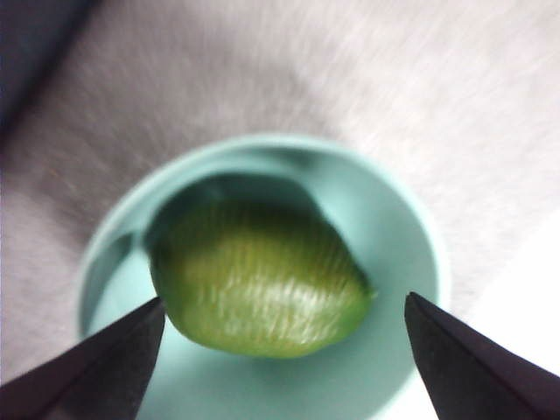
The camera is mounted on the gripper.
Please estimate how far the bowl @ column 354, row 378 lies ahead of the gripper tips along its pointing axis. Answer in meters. 0.022 meters.
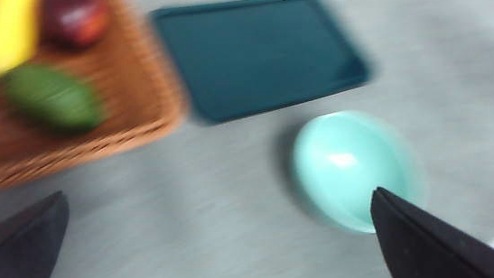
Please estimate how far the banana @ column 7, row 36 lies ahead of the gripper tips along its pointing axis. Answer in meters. 0.260 meters.
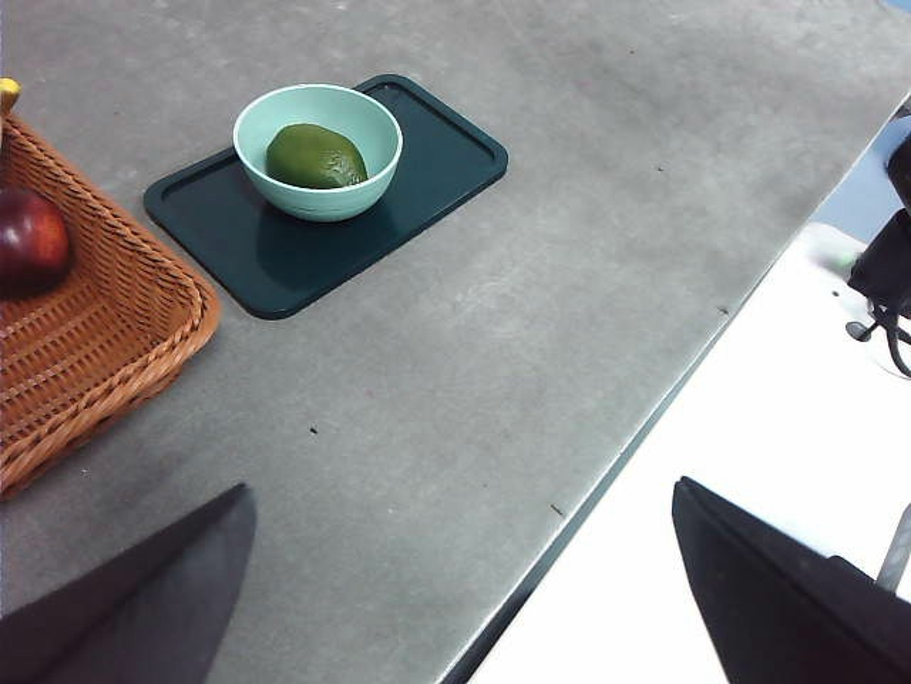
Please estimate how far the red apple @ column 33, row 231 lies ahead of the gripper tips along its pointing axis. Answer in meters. 0.287 meters.
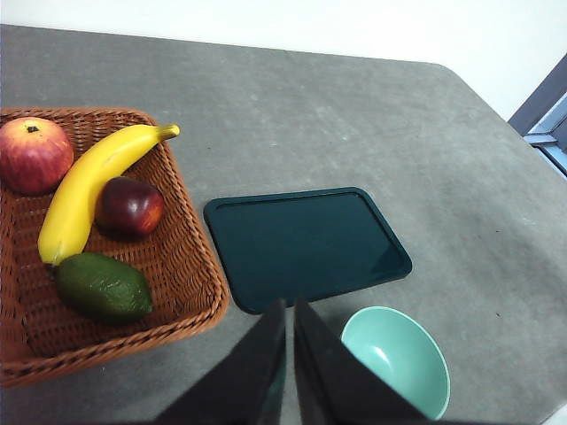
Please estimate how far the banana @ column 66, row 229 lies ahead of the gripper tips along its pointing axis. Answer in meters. 0.245 meters.
